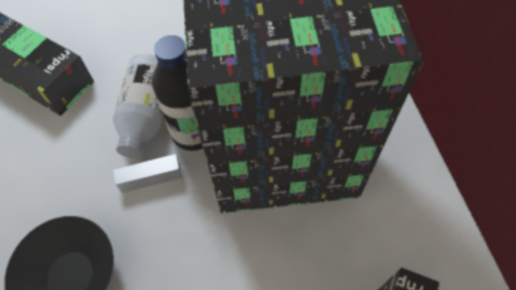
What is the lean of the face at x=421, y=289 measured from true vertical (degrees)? 90
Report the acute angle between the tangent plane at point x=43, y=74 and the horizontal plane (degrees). 0
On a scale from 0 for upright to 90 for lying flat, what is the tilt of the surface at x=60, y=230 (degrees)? 47
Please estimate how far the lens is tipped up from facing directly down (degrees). 30
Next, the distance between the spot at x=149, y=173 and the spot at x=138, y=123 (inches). 2
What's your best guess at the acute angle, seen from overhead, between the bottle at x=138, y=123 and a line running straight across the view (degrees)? 85
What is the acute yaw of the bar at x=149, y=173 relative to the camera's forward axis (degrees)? 77
